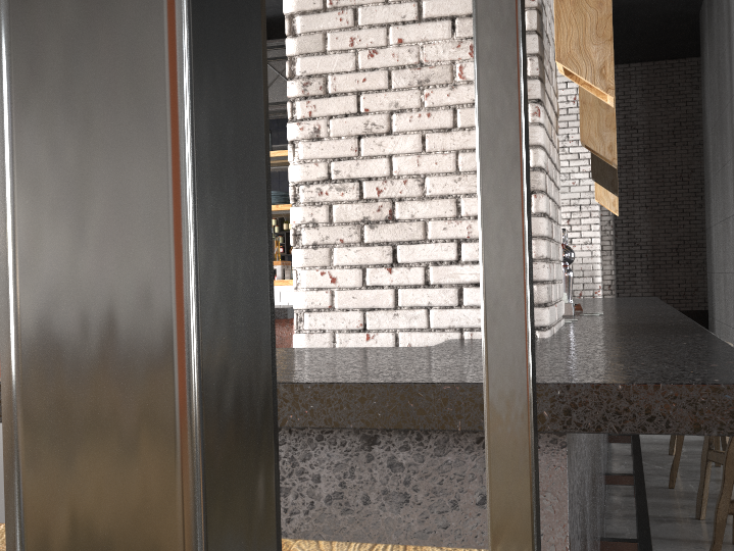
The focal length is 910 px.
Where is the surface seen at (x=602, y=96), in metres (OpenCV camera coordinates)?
(0.56, -0.43, 2.16)

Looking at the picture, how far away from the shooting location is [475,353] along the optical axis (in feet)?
7.33

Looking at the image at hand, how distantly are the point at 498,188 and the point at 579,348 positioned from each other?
5.46 ft

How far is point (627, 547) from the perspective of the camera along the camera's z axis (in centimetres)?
344

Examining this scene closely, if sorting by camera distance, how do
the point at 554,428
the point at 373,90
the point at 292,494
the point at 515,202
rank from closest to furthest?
the point at 515,202, the point at 554,428, the point at 292,494, the point at 373,90

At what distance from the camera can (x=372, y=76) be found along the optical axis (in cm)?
286

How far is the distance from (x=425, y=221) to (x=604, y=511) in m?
2.17

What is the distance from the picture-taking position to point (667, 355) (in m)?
2.03

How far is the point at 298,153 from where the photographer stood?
9.64 ft

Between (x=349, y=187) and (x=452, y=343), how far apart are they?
63cm

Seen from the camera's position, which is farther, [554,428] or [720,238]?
[720,238]

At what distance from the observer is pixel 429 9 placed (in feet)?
9.24

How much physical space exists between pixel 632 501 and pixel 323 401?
3830mm

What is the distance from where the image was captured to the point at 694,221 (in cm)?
1582

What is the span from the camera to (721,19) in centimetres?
1050

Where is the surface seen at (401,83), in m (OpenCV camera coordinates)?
(0.11, -0.60, 2.84)

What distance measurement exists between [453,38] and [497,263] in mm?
2213

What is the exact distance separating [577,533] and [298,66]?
5.63 ft

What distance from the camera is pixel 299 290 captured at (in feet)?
9.65

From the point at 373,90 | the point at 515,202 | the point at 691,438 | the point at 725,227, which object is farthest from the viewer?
the point at 725,227

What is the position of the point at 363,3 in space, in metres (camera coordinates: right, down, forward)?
(-0.01, -0.86, 2.87)

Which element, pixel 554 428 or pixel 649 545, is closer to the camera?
pixel 554 428

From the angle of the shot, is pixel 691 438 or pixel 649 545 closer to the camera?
pixel 649 545
